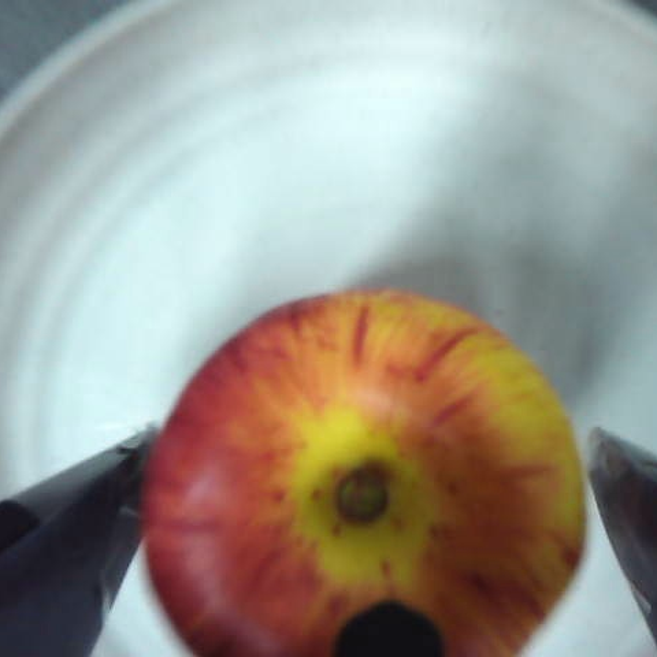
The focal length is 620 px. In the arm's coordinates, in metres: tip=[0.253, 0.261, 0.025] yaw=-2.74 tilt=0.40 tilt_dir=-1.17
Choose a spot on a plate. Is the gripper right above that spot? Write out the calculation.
Plate: pixel (546, 167)
Going straight down, the gripper lands at: (378, 445)
Gap right in the image ≈ 0.037 m
Gap up in the image ≈ 0.062 m
Image right, in the arm's axes = (cos(yaw), sin(yaw)) = (cos(-2.74), sin(-2.74)) = (-0.920, -0.391)
Image up, in the arm's axes = (-sin(yaw), cos(yaw)) = (0.391, -0.920)
Move = gap right × image right + gap up × image up = 0.037 × (-0.920, -0.391) + 0.062 × (0.391, -0.920) = (-0.010, -0.072) m
New position = tip + move = (0.253, 0.261) + (-0.010, -0.072) = (0.243, 0.189) m
Distance to move = √((-0.010)² + (-0.072)²) = 0.073 m
Lined up (within 0.02 m)? 0.073 ≥ 0.02, so no
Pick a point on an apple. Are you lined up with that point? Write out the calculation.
Apple: pixel (370, 452)
Going straight down, the gripper lands at: (378, 445)
Gap right in the image ≈ -0.002 m
Gap up in the image ≈ 0.006 m
Image right, in the arm's axes = (cos(yaw), sin(yaw)) = (cos(-2.74), sin(-2.74)) = (-0.920, -0.391)
Image up, in the arm's axes = (-sin(yaw), cos(yaw)) = (0.391, -0.920)
Move = gap right × image right + gap up × image up = -0.002 × (-0.920, -0.391) + 0.006 × (0.391, -0.920) = (0.004, -0.005) m
New position = tip + move = (0.253, 0.261) + (0.004, -0.005) = (0.257, 0.256) m
Distance to move = √(0.004² + (-0.005)²) = 0.006 m
Lined up (within 0.02 m)? 0.006 < 0.02, so yes
